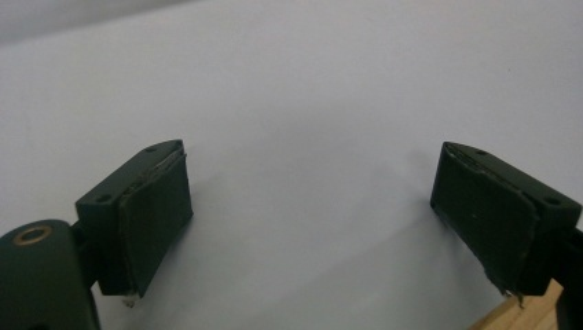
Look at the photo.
Figure out whether the point at column 83, row 22 or the point at column 213, row 286 is nearer the camera.
Answer:
The point at column 213, row 286.
As seen in the photo, which lies farther from the camera: the point at column 40, row 102 or the point at column 246, row 278?
Answer:
The point at column 40, row 102.
Tell me the distance from the camera to the point at column 505, row 281. I need it in cm. Round it.
Answer:
6cm.
The point at column 83, row 22 and the point at column 40, row 102: distance (cm)? Round it.
Answer:
6cm.
